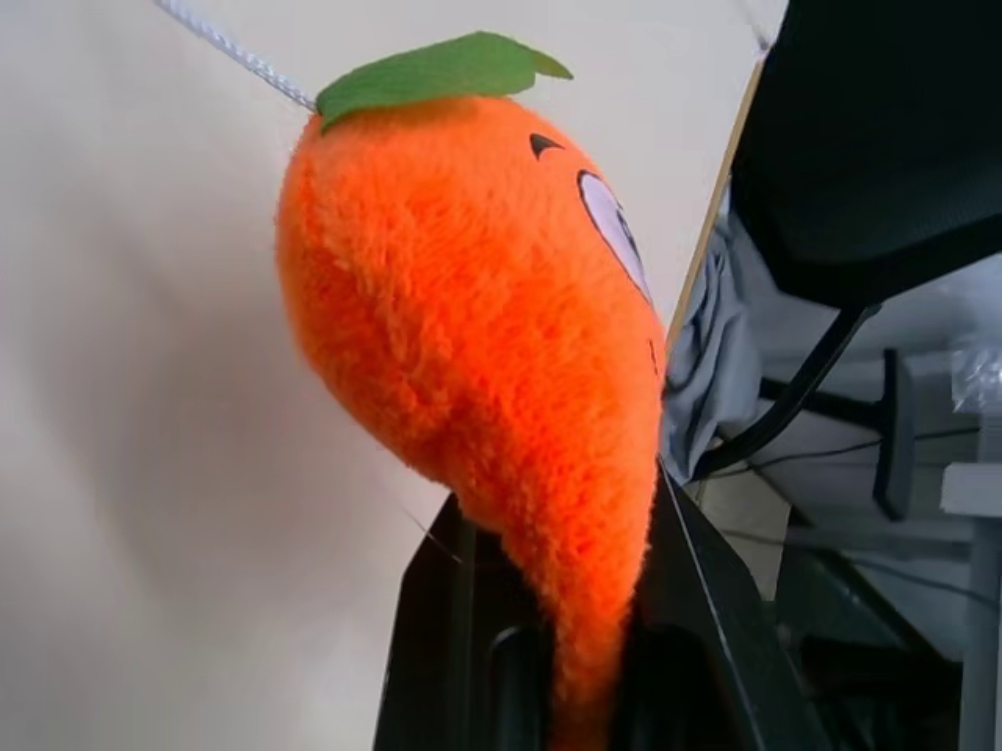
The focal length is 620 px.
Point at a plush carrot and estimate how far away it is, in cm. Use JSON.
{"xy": [487, 298], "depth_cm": 6.1}
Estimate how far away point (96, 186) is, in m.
0.137
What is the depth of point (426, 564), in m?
0.063
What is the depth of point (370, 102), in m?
0.070
